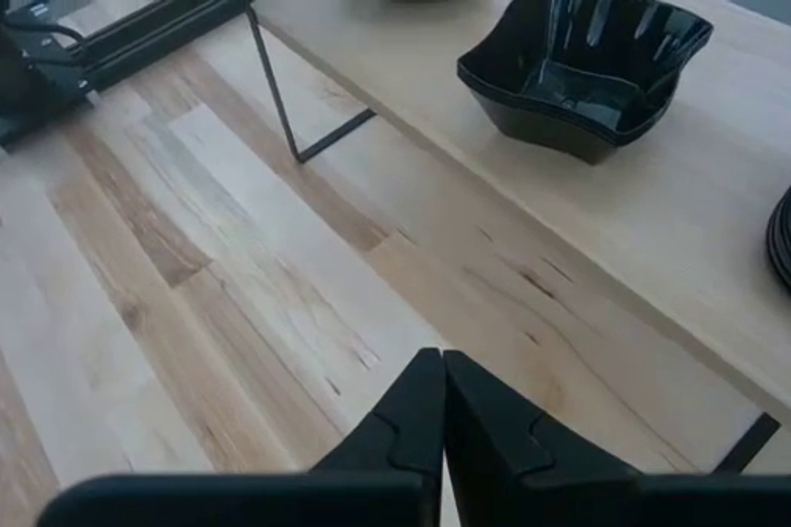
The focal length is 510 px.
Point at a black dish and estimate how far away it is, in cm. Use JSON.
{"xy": [571, 70], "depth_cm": 26.8}
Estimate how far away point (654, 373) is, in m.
0.341
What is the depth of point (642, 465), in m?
0.313
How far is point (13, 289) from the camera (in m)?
0.425
